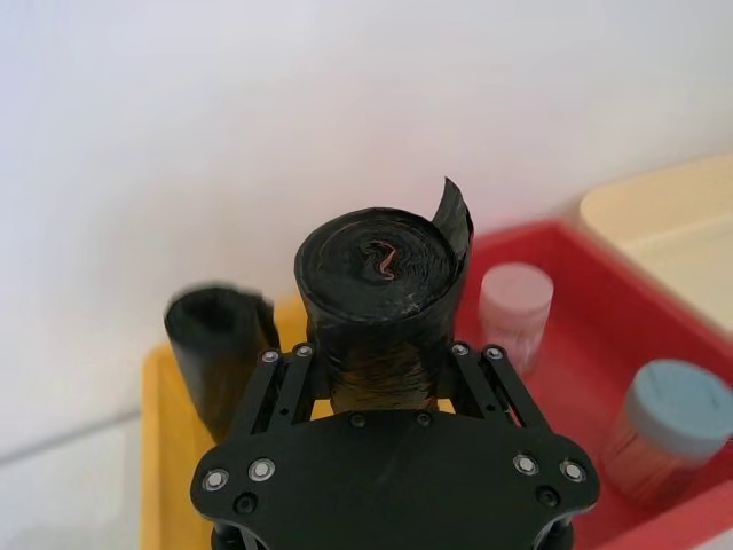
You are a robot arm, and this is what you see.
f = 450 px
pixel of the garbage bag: (384, 287)
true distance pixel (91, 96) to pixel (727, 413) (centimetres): 36.6
